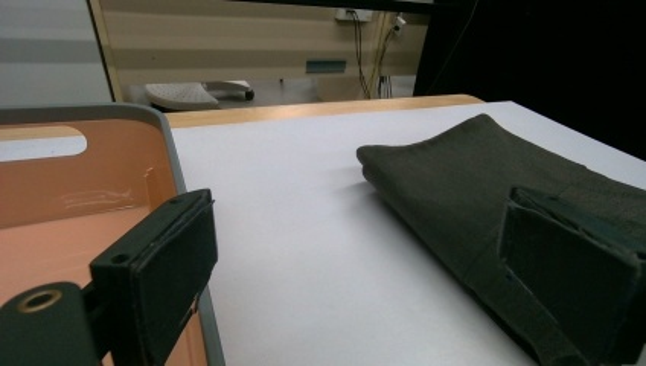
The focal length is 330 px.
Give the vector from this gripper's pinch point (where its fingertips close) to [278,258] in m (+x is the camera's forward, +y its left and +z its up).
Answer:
(0.136, 0.044, -0.049)

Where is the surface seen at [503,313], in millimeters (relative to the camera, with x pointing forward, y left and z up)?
(212, -116, -84)

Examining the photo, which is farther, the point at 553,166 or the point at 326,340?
the point at 553,166

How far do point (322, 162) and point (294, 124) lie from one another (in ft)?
0.336

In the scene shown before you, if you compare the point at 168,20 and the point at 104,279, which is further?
the point at 168,20

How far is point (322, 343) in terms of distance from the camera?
0.645 ft

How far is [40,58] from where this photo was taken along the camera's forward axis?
3.523 feet

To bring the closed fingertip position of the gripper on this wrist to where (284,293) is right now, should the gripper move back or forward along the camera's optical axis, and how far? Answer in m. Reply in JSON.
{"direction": "forward", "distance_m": 0.110}

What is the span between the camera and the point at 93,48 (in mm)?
1119

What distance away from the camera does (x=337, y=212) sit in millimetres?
302

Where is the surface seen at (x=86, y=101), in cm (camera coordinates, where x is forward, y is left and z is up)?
(119.4, 86.4, 29.7)

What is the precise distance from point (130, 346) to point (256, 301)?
0.160m

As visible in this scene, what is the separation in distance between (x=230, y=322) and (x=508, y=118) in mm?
558

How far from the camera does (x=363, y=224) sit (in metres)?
0.292

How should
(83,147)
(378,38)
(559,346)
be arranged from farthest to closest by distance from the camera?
1. (378,38)
2. (83,147)
3. (559,346)

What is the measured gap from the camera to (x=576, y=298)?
0.071 m

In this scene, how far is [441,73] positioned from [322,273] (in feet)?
4.644

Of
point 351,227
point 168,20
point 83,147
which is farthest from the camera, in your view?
point 168,20

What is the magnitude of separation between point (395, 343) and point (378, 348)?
0.038ft

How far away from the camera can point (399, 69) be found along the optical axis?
175.7cm

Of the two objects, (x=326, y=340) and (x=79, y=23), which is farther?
(x=79, y=23)

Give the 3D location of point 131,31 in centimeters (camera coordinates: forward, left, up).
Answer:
(118.2, 69.1, 54.7)

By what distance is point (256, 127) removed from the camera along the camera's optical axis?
0.431 metres

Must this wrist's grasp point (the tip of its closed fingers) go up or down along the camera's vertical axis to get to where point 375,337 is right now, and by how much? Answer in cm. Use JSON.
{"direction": "down", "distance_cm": 8.8}

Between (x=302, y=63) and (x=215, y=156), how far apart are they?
127.5 cm

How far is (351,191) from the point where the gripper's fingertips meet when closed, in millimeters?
219

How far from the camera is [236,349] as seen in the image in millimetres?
188
